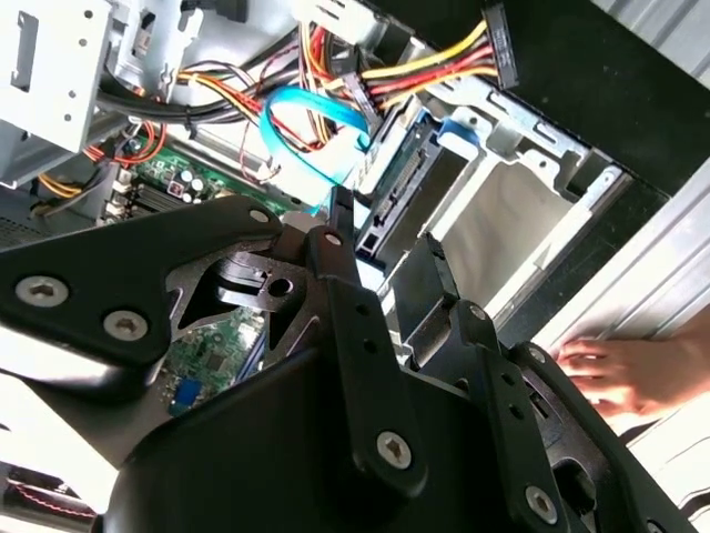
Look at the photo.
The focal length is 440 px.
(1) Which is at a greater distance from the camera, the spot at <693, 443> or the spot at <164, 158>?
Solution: the spot at <693, 443>
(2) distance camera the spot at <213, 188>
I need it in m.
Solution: approx. 0.342 meters
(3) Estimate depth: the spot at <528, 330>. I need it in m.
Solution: approx. 0.208 meters
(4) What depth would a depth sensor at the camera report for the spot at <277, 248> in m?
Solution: approx. 0.106 meters
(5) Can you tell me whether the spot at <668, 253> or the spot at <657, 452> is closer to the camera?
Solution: the spot at <668, 253>
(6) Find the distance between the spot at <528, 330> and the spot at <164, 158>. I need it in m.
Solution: approx. 0.279 meters
